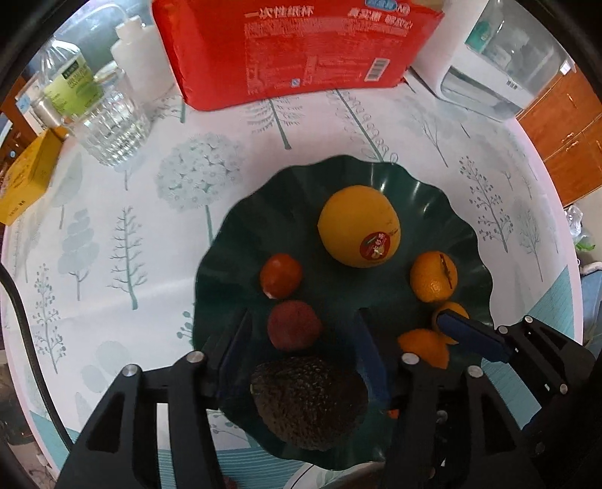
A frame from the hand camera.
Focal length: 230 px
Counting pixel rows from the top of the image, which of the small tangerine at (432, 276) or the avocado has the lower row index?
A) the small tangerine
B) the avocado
A) the small tangerine
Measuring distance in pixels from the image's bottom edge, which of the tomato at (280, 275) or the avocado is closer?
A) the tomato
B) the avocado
B) the avocado
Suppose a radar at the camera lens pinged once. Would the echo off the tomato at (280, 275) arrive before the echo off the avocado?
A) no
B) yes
A) no
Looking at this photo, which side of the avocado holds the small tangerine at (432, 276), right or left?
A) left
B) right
B) right
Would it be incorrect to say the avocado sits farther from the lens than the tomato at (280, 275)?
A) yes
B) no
A) yes
